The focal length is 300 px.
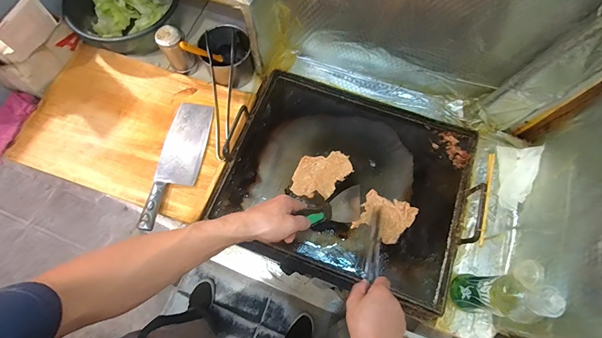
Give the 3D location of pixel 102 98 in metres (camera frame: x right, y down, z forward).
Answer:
(-0.444, -0.159, 0.671)

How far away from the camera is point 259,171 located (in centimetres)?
65.4

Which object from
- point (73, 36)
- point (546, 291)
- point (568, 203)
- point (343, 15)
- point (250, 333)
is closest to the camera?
point (546, 291)

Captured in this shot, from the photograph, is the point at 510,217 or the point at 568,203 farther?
the point at 510,217

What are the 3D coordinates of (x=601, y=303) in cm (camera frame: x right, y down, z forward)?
(39.7, 17.8, 39.6)

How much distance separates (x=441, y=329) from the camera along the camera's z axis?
565mm

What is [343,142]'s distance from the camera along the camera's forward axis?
666 mm

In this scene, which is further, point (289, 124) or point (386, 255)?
point (289, 124)

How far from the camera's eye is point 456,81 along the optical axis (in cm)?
64.7

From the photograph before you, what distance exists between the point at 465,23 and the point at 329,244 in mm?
477

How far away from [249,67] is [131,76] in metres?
0.274

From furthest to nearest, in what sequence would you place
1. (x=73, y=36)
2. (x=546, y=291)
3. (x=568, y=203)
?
(x=73, y=36) > (x=568, y=203) > (x=546, y=291)

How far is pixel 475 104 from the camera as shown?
646 millimetres

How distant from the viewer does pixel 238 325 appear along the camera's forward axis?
1143 mm

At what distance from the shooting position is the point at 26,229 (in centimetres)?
126.0

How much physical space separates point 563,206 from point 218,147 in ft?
2.132

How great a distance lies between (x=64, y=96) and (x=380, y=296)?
76.6 centimetres

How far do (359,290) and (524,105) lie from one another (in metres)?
0.473

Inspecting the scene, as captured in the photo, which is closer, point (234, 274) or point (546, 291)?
point (546, 291)

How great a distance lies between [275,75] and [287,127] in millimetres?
132

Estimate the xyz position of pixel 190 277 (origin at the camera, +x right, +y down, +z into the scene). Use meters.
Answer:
(-0.445, 0.438, 1.206)

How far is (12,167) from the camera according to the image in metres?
1.308

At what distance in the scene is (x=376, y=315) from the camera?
0.427 m
